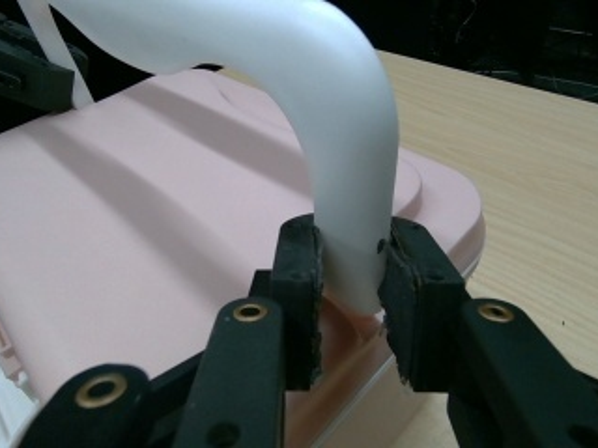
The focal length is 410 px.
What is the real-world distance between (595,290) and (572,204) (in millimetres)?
92

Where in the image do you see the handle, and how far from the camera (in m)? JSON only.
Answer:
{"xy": [331, 112], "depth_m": 0.078}

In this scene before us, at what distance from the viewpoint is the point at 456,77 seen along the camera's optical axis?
52.3cm

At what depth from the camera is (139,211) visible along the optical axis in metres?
0.161

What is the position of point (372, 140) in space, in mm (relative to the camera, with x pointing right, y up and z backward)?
(15, 16, -79)

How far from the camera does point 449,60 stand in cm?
184.8

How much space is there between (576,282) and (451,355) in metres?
0.269

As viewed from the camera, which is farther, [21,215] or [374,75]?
[21,215]

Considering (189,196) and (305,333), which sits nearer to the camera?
(305,333)

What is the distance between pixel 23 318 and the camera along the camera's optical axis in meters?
0.115

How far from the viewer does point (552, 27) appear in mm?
1804

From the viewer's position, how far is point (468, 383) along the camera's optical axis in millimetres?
68

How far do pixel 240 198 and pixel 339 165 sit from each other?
81 millimetres

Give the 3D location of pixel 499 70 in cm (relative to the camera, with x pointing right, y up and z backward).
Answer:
(91.5, 70.2, -180.1)

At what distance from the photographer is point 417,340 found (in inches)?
2.88

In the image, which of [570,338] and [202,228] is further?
[570,338]

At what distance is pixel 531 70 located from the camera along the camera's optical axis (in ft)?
4.956

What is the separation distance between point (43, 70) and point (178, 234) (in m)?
0.135
